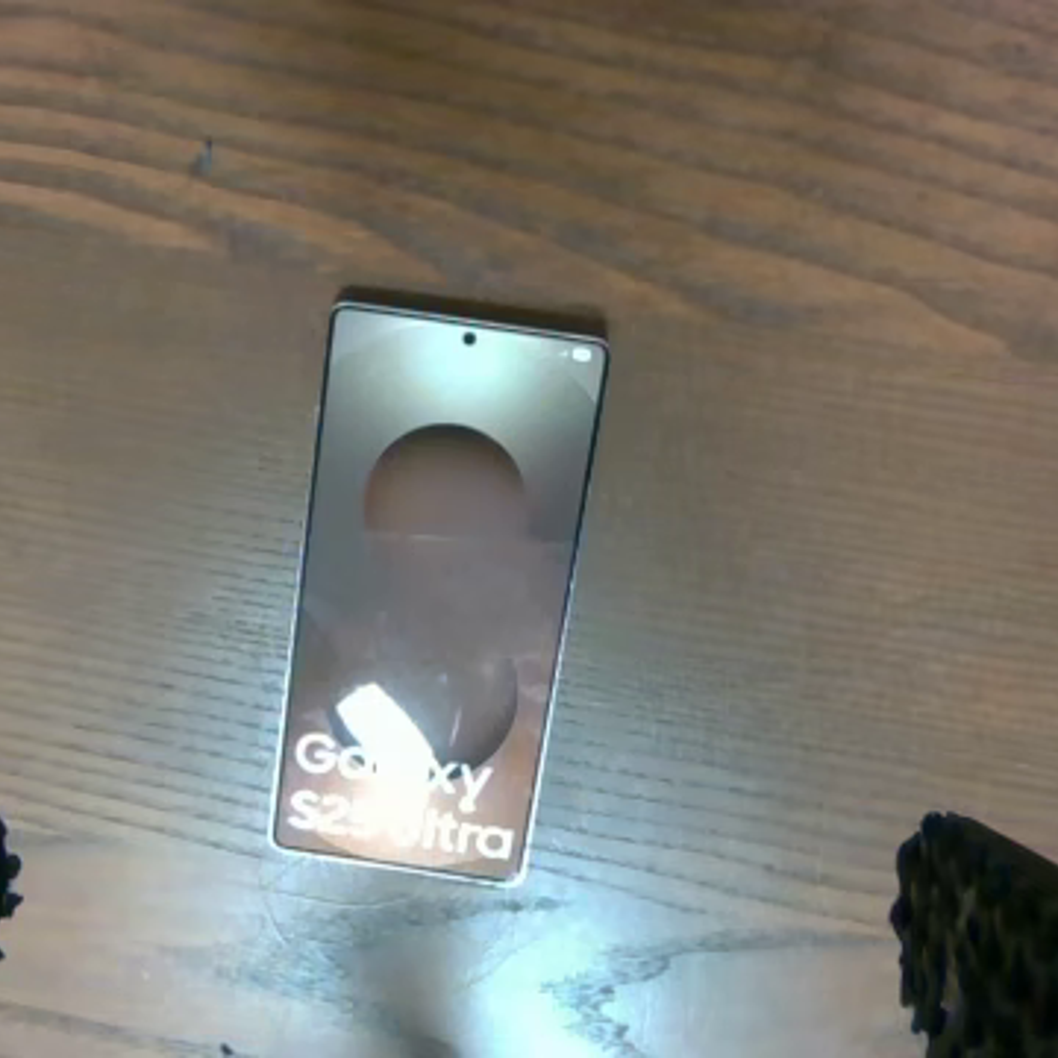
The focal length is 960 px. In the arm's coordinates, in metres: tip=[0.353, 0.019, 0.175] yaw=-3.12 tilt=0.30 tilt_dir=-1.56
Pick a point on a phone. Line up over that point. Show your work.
Phone: pixel (462, 383)
Where the gripper would land: (449, 551)
Gap right in the image ≈ 0.004 m
Gap up in the image ≈ 0.047 m
Image right, in the arm's axes = (cos(yaw), sin(yaw)) = (cos(-3.12), sin(-3.12)) = (-1.000, -0.022)
Image up, in the arm's axes = (-sin(yaw), cos(yaw)) = (0.022, -1.000)
Move = gap right × image right + gap up × image up = 0.004 × (-1.000, -0.022) + 0.047 × (0.022, -1.000) = (-0.003, -0.047) m
New position = tip + move = (0.353, 0.019) + (-0.003, -0.047) = (0.350, -0.028) m
Length of the move = √((-0.003)² + (-0.047)²) = 0.047 m
Lined up before moving (within 0.02 m)? 0.047 ≥ 0.02, so no
